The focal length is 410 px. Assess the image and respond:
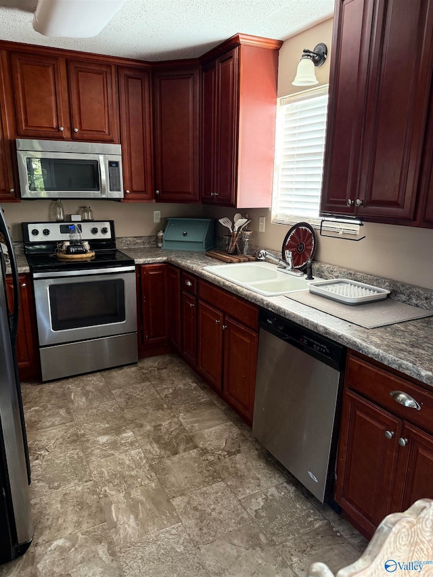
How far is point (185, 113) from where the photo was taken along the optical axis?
3230mm

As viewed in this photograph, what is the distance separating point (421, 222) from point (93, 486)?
1902 mm

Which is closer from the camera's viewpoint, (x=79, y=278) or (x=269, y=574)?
(x=269, y=574)

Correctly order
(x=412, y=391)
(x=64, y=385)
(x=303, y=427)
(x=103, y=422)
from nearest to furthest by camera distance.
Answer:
(x=412, y=391) < (x=303, y=427) < (x=103, y=422) < (x=64, y=385)

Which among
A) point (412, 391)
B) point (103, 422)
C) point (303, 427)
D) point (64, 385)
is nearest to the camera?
point (412, 391)

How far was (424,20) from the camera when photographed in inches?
58.3

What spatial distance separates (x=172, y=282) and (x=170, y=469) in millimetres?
1512

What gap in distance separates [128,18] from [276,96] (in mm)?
1066

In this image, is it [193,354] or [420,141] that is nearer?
[420,141]

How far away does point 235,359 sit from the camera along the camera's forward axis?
8.09 ft

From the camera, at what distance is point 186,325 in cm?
315

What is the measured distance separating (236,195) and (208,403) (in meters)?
1.45

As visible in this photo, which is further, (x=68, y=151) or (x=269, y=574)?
(x=68, y=151)

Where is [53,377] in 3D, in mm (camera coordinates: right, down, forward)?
(-1205, 661, 3014)

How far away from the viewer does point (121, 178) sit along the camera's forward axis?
3.21 meters

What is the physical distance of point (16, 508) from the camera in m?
1.57

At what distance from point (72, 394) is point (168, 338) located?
92 centimetres

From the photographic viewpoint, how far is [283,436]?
6.66ft

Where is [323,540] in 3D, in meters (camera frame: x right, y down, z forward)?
(0.45, 1.05, 1.70)

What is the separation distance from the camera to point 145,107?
3.26 meters

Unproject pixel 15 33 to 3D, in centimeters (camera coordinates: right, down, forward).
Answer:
(-127, -161, 258)

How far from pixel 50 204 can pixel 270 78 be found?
1968 millimetres

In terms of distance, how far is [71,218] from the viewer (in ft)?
11.2
